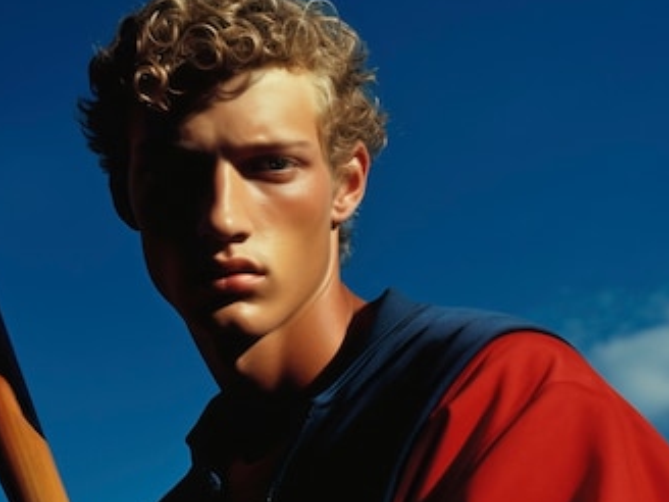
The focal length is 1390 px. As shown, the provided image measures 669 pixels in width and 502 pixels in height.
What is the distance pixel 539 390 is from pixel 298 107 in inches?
29.6

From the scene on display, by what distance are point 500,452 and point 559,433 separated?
0.10 m

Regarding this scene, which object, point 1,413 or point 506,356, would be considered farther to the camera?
point 1,413

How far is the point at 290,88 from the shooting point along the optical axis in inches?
98.8

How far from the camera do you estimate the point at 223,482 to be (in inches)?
105

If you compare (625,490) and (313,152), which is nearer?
(625,490)

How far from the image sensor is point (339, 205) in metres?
2.65

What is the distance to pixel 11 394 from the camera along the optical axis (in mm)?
2608

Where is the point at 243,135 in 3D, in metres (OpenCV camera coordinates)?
(-0.16, -0.20, 2.42)

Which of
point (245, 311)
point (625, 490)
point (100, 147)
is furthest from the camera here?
point (100, 147)

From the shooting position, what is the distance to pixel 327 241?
2.52m

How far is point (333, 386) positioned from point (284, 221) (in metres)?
0.30

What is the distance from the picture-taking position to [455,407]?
205 cm

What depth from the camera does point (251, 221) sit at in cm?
238

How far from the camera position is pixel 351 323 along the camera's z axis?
2.57 metres

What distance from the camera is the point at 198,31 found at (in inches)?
99.5

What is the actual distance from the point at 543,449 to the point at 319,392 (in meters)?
0.62

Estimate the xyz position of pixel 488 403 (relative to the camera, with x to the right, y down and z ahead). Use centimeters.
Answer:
(23, 22, 205)

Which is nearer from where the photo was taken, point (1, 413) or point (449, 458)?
point (449, 458)

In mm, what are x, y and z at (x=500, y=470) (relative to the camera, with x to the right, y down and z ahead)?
(224, 296, 1883)

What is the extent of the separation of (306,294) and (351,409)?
0.28m

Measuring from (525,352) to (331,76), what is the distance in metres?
0.74

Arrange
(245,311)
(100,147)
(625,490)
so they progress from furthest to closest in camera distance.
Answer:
(100,147) → (245,311) → (625,490)
